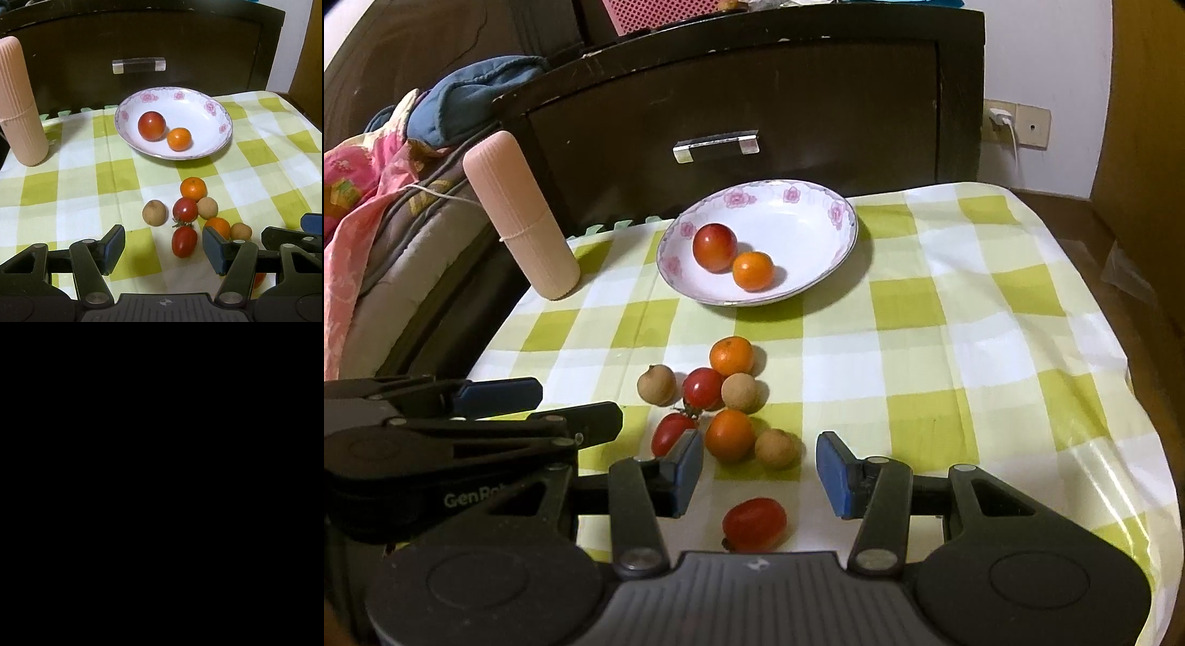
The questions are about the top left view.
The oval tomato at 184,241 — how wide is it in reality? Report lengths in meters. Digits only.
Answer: 0.027
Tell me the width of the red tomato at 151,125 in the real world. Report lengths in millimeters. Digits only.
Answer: 42
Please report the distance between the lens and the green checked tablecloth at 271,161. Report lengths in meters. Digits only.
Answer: 0.340
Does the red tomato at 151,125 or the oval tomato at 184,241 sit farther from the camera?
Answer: red tomato
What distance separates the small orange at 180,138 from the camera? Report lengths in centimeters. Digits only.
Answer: 32.1
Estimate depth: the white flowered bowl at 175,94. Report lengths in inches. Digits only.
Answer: 15.9
